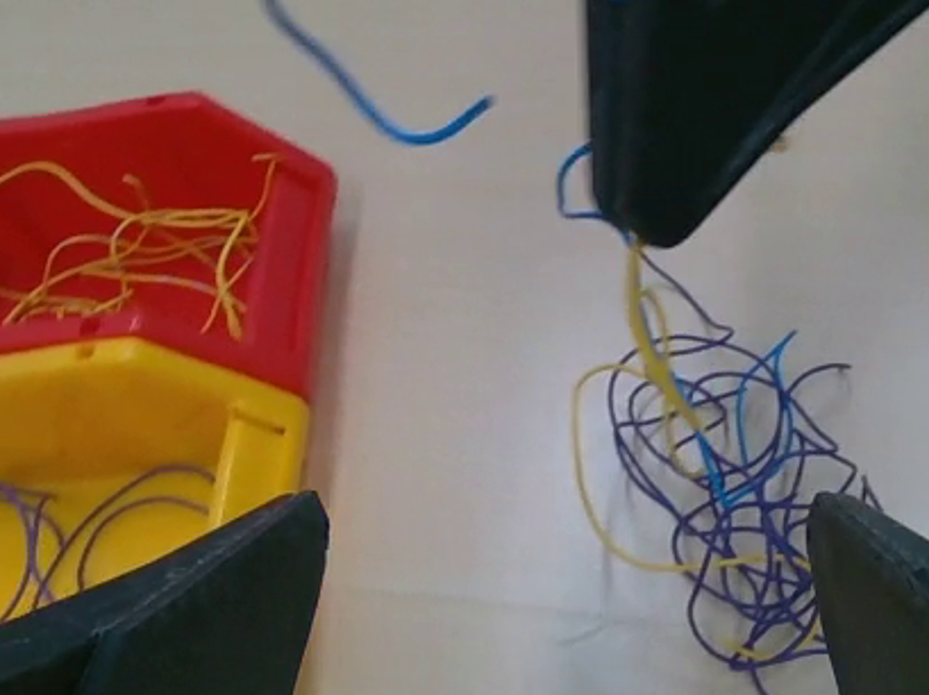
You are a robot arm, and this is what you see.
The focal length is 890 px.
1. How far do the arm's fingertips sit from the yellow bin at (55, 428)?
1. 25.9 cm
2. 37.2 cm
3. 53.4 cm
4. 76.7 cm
1
